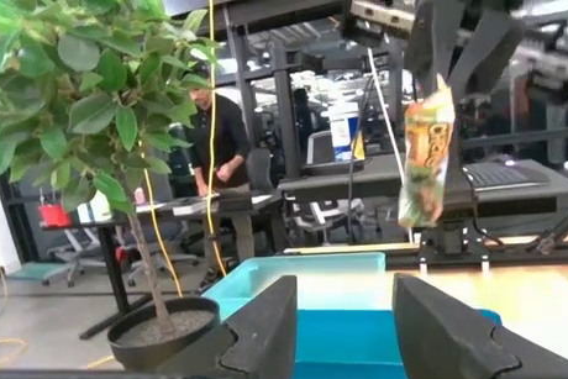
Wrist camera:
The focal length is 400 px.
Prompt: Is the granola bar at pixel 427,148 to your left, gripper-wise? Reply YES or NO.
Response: NO

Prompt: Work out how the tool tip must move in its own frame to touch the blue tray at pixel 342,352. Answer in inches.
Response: It's 1.2 in right, 10.2 in down and 12.3 in forward.

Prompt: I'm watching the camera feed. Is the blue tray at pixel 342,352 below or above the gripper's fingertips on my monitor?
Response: The blue tray at pixel 342,352 appears below the gripper's fingertips in the image.

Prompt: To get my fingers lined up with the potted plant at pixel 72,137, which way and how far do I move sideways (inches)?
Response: 7.8 in left, more or less.

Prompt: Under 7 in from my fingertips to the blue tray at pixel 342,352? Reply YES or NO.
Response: NO

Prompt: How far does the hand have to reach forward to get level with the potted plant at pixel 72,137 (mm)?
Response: About 221 mm.

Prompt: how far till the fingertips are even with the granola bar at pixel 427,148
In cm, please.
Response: Estimated 15.0 cm.

